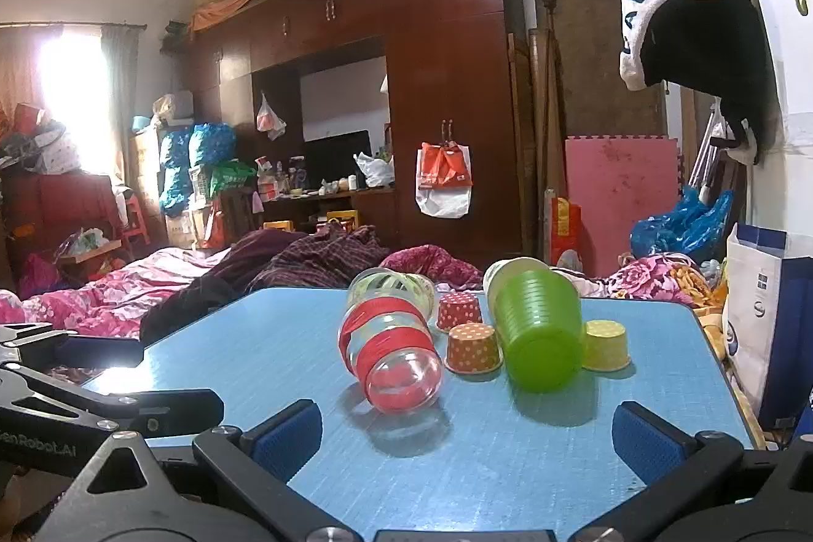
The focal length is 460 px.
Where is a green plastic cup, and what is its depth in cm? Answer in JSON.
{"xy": [536, 308], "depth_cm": 33.0}
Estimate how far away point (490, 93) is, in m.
2.427
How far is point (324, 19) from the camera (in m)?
2.612
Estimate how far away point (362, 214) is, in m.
2.926
